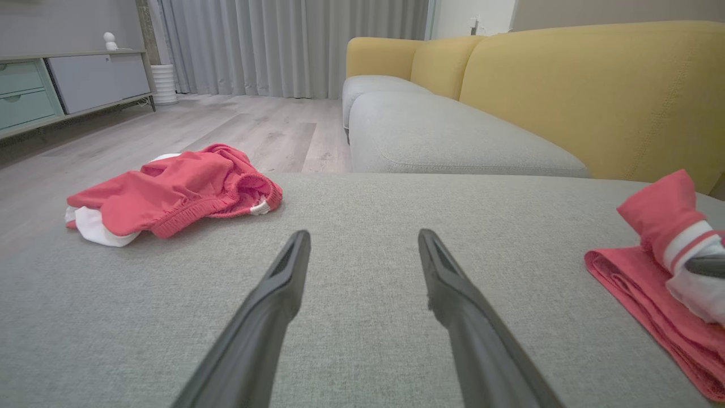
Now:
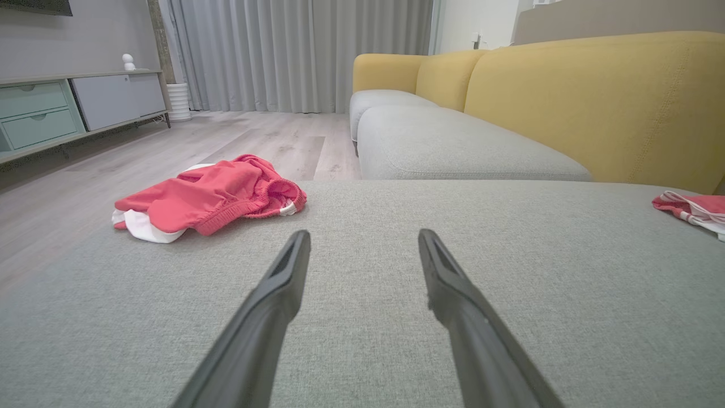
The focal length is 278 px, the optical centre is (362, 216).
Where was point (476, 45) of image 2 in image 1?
[473, 31]
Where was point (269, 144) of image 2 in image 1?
[258, 130]
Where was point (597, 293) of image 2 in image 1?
[602, 312]
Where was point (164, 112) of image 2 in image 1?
[148, 95]
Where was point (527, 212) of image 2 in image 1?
[524, 213]
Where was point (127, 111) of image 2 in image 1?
[108, 93]
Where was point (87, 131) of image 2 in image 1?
[66, 114]
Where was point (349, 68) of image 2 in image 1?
[342, 52]
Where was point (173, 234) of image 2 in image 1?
[125, 238]
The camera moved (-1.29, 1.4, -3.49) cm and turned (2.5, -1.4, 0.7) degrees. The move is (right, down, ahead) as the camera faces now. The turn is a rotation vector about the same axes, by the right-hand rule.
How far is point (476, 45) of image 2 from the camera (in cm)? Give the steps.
Match in image 1: (473, 31)
Lens distortion: small
With the camera's turn undone = (473, 31) rotated by (-2.5, 1.4, -0.7) degrees = (476, 45)
Disparity in x = 476 - 476 = 0 px, too small to triangulate
Depth by eye ~ 212.8 cm
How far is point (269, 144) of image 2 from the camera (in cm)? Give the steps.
Match in image 1: (258, 130)
Lens distortion: small
With the camera's turn undone = (258, 130) rotated by (-2.5, 1.4, -0.7) degrees = (266, 145)
Disparity in x = 266 - 269 = -3 px, too small to triangulate
Depth by eye ~ 210.0 cm
